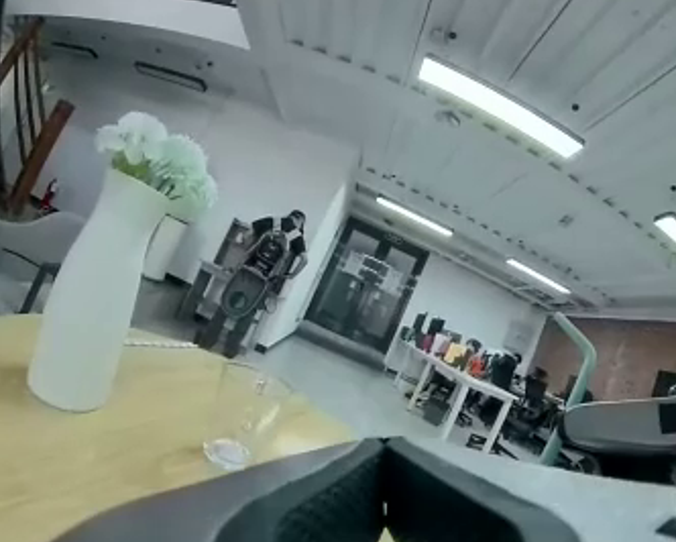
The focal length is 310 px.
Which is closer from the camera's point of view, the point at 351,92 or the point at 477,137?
the point at 477,137

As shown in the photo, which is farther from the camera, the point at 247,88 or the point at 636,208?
the point at 247,88

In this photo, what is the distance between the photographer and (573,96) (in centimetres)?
167.8

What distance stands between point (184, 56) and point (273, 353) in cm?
399.1

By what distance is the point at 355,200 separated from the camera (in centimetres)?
495.2

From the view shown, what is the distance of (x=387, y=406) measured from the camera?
3387mm

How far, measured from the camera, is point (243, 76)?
346.8cm

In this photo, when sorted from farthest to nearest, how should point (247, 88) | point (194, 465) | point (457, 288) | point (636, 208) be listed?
point (457, 288), point (247, 88), point (636, 208), point (194, 465)

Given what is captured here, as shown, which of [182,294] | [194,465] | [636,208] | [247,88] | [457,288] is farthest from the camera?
[457,288]

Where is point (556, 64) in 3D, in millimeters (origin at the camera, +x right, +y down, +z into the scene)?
(1402, -1419, 1541)

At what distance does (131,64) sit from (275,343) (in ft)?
15.41

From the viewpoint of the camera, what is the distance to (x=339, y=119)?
356.4 cm

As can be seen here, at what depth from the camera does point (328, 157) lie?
3828mm

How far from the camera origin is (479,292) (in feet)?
15.39

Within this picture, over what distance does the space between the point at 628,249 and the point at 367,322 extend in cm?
379.3

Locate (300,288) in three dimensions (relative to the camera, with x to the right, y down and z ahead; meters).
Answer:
(-0.495, 0.224, 4.033)

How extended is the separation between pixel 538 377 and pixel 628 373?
1440 mm

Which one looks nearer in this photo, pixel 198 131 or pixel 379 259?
pixel 198 131

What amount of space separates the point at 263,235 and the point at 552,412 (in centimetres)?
440.9

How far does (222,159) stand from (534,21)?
3525mm

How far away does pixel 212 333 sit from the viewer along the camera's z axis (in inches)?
108.50

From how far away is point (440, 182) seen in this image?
3.88 m

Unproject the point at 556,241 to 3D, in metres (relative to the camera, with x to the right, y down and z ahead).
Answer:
(3.016, -0.452, 3.643)
